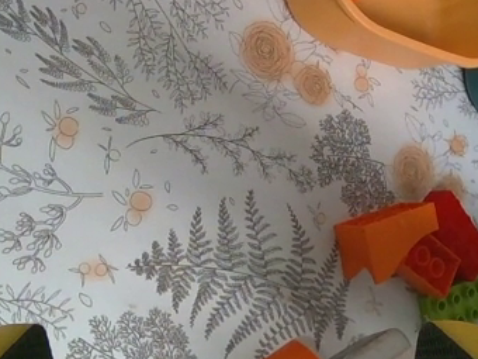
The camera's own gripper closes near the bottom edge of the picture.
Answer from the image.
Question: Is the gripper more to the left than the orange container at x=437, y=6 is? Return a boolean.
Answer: true

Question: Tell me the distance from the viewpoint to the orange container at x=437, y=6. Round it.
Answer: 17 inches

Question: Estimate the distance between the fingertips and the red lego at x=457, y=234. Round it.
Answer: 14 inches

